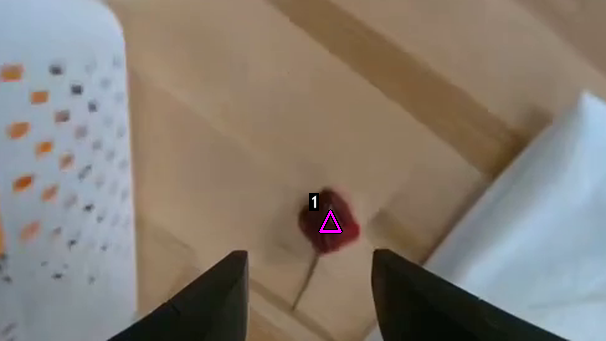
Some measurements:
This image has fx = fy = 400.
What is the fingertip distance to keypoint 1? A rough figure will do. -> 25 millimeters
